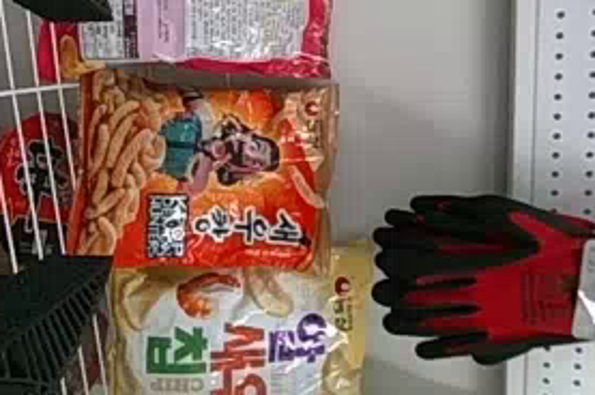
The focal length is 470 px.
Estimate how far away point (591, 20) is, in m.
0.357
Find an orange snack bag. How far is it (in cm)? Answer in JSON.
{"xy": [209, 162], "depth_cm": 37.3}
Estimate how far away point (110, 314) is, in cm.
40.8
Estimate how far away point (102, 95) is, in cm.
37.1
